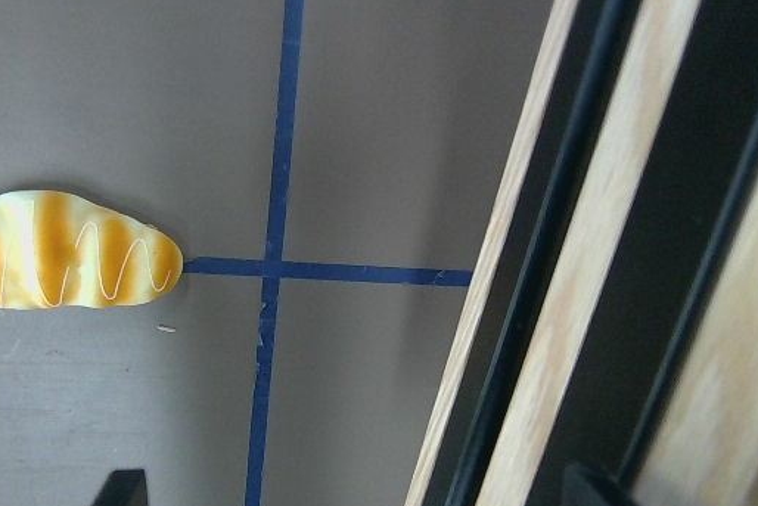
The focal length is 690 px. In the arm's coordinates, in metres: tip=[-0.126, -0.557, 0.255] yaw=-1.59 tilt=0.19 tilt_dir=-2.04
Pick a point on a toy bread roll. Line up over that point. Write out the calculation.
Toy bread roll: pixel (30, 248)
Spot straight below the gripper: (264, 268)
Error right in the image ≈ -0.110 m
Error up in the image ≈ 0.024 m
Image right, in the arm's axes = (cos(yaw), sin(yaw)) = (cos(-1.59), sin(-1.59)) = (-0.019, -1.000)
Image up, in the arm's axes = (-sin(yaw), cos(yaw)) = (1.000, -0.019)
Move = error right × image right + error up × image up = -0.110 × (-0.019, -1.000) + 0.024 × (1.000, -0.019) = (0.026, 0.110) m
Goal = tip + move = (-0.126, -0.557) + (0.026, 0.110) = (-0.100, -0.447) m
Length of the move = √(0.026² + 0.110²) = 0.113 m
Lined up before moving (within 0.02 m)? 0.113 ≥ 0.02, so no
